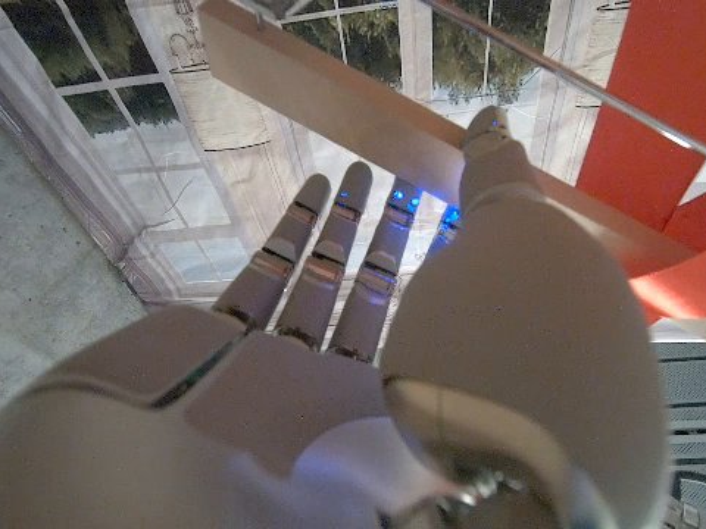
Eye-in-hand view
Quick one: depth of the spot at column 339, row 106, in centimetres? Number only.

14.0

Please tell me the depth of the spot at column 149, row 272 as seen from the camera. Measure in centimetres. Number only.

76.2

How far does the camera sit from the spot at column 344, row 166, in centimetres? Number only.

55.5

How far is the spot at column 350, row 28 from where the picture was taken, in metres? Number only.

0.438

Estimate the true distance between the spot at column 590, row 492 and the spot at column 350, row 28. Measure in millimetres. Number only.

508

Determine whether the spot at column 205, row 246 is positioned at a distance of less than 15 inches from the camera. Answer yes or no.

no

